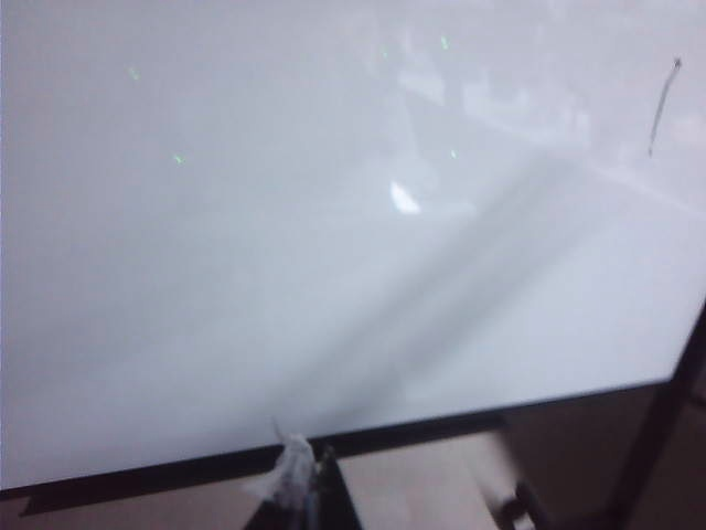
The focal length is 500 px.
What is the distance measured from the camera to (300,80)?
0.45 metres

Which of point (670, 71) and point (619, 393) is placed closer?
point (670, 71)

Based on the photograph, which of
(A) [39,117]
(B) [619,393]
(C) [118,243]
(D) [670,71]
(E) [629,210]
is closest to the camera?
(A) [39,117]

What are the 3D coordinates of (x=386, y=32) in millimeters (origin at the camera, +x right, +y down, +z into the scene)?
(22, -207, 446)

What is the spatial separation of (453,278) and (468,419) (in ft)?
0.78

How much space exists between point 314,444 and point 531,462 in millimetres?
1094

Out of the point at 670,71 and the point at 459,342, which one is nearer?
the point at 670,71

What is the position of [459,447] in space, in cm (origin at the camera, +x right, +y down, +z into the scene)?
(30.0, 56.1, 155.3)

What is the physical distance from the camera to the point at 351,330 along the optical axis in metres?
0.59

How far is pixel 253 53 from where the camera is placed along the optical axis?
1.408ft

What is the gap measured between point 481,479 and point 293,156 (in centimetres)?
128.4

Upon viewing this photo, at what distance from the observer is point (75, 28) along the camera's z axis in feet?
1.28

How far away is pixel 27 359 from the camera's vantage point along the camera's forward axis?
0.50 metres

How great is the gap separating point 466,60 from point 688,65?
0.862 ft

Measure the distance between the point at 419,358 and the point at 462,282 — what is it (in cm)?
11.7

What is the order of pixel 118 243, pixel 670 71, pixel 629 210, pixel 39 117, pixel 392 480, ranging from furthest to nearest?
pixel 392 480 → pixel 629 210 → pixel 670 71 → pixel 118 243 → pixel 39 117

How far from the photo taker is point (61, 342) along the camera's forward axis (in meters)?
0.51

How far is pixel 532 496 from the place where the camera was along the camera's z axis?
1294mm

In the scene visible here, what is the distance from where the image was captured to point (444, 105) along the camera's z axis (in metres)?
0.49

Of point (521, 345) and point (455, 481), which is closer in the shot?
point (521, 345)

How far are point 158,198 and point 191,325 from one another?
0.14 m

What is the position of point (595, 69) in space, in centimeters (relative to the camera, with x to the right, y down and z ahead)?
(23.7, -20.1, 51.2)

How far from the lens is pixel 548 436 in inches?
63.31
